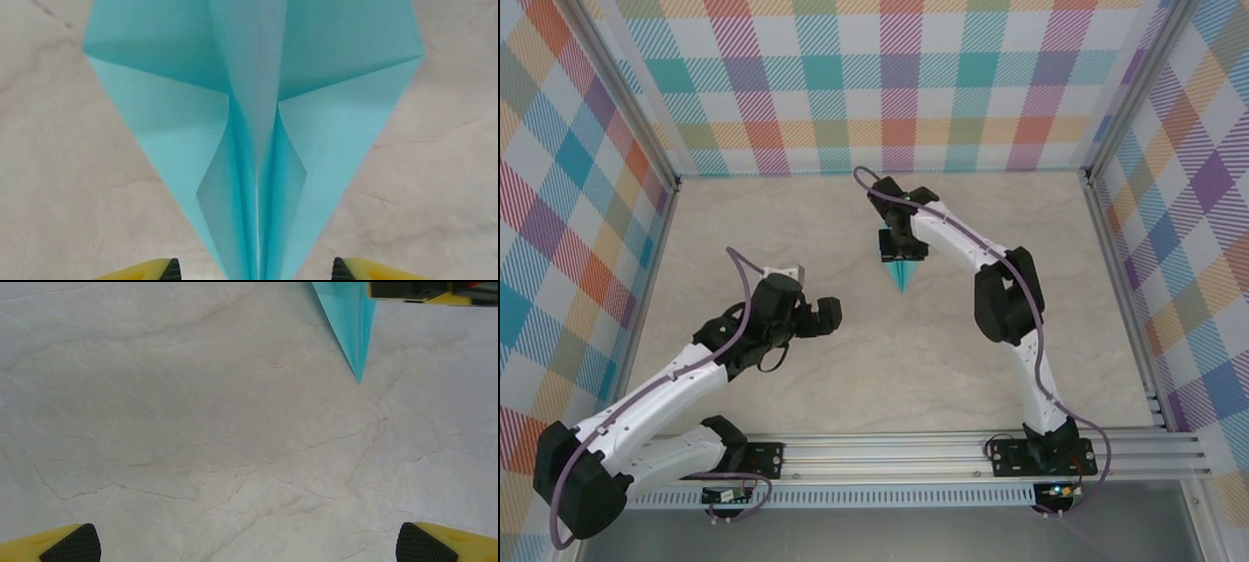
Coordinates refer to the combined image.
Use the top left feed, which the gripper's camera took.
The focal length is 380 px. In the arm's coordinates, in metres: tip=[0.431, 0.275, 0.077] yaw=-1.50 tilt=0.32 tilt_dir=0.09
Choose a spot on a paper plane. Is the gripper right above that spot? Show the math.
Paper plane: at (255, 83)
Spot straight below the gripper: (256, 233)
Error right in the image ≈ 0.000 m
Error up in the image ≈ 0.047 m
Image right, in the arm's axes = (cos(yaw), sin(yaw)) = (cos(-1.50), sin(-1.50)) = (0.071, -0.997)
Image up, in the arm's axes = (-sin(yaw), cos(yaw)) = (0.997, 0.071)
Move = error right × image right + error up × image up = 0.000 × (0.071, -0.997) + 0.047 × (0.997, 0.071) = (0.047, 0.003) m
Goal = tip + move = (0.431, 0.275) + (0.047, 0.003) = (0.478, 0.278) m
Distance to move = √(0.047² + 0.003²) = 0.047 m
Lined up (within 0.02 m)? 0.047 ≥ 0.02, so no
